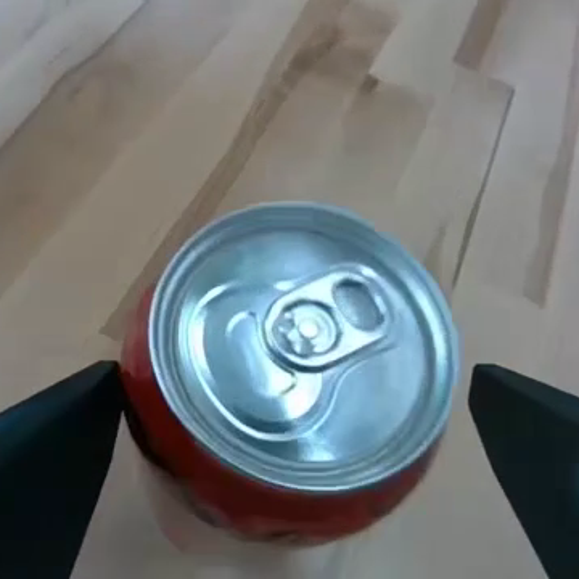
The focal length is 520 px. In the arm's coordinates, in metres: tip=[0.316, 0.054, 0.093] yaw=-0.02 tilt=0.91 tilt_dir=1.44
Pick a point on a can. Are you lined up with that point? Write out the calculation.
Can: pixel (287, 362)
Where the gripper would land if it went straight down: (298, 385)
Error right in the picture ≈ -0.006 m
Error up in the picture ≈ -0.002 m
Picture right, in the arm's axes = (cos(yaw), sin(yaw)) = (cos(-0.02), sin(-0.02)) = (1.000, -0.020)
Picture up, in the arm's axes = (-sin(yaw), cos(yaw)) = (0.020, 1.000)
Move = error right × picture right + error up × picture up = -0.006 × (1.000, -0.020) + (-0.002) × (0.020, 1.000) = (-0.006, -0.002) m
Target = tip + move = (0.316, 0.054) + (-0.006, -0.002) = (0.310, 0.052) m
Length of the move = √((-0.006)² + (-0.002)²) = 0.006 m
Lined up (within 0.02 m)? 0.006 < 0.02, so yes
